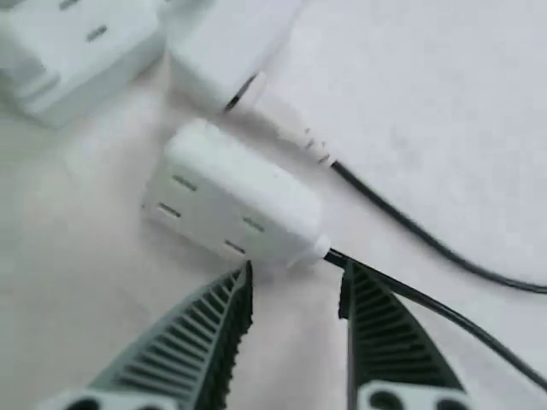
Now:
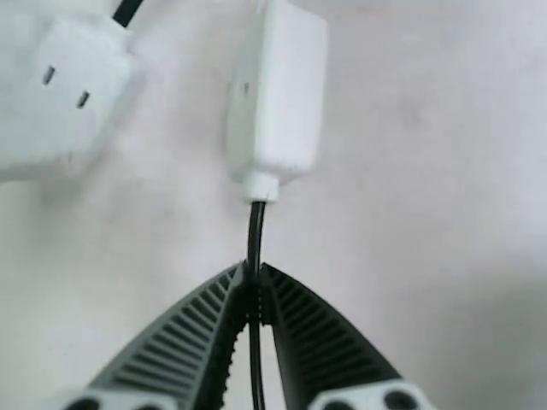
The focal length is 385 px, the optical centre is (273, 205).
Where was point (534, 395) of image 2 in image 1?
out of view
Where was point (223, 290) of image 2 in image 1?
on the gripper
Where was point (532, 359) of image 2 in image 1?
out of view
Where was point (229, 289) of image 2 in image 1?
on the gripper
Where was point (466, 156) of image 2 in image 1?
out of view
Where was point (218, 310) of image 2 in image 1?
on the gripper
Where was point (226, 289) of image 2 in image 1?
on the gripper
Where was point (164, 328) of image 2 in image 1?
on the gripper
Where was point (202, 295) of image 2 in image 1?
on the gripper
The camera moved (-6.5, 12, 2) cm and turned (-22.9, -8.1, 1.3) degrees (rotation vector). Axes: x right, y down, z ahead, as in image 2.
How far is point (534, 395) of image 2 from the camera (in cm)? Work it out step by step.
Same point in image 1: out of view, so can't triangulate
Depth ≈ 19.7 cm
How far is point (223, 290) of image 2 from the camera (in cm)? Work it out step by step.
Same point in image 1: it moves with the camera, so can't triangulate
Depth ≈ 11.1 cm
